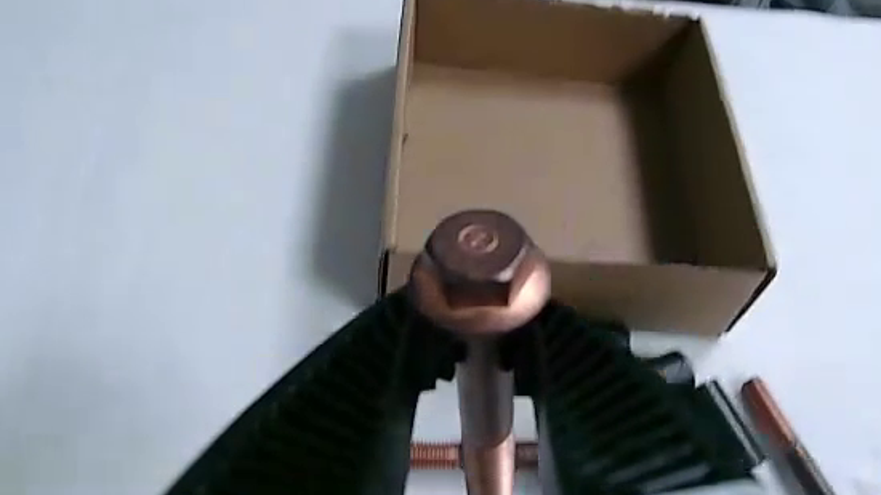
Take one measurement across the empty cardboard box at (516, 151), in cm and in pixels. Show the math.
Actual span ≈ 15.1 cm
Edges: (391, 135), (750, 183)
Span in the image = √((750 − 391)² + (183 − 135)²) = 362 px
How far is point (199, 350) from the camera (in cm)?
27.5
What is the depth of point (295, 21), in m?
0.396
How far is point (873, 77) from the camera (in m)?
0.453
